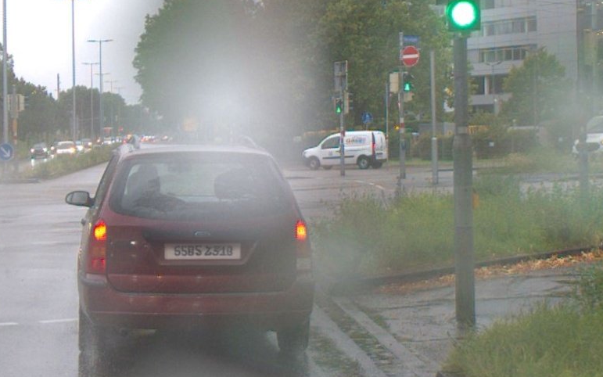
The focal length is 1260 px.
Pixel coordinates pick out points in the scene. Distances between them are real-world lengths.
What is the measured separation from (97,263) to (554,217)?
794 cm

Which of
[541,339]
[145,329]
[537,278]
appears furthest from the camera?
[537,278]

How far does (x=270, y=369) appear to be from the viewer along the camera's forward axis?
827 cm

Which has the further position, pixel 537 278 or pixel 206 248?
pixel 537 278

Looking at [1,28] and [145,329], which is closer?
[145,329]

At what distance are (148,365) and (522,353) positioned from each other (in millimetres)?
2438

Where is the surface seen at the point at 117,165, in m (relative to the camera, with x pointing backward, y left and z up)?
(-8.14, 1.19, 0.14)

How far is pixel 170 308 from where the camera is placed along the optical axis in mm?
8021

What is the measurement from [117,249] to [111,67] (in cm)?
111

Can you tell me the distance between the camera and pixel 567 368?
6869 mm

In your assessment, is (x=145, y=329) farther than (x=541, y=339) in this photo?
Yes

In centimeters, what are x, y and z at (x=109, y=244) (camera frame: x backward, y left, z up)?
(-808, 124, -35)

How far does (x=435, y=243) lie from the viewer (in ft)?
44.4

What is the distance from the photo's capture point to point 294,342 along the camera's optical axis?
29.9 ft

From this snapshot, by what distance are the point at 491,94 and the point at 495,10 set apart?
0.66 metres

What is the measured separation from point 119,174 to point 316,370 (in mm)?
1744

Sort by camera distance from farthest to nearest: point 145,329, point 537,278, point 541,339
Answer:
1. point 537,278
2. point 145,329
3. point 541,339

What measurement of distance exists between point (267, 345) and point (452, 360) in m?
1.17

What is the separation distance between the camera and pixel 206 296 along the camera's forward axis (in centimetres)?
814

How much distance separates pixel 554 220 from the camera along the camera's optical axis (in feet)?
48.6

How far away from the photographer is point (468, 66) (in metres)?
10.6

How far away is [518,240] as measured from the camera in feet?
47.2

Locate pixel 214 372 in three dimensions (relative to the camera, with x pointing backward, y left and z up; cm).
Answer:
(-806, 55, -111)
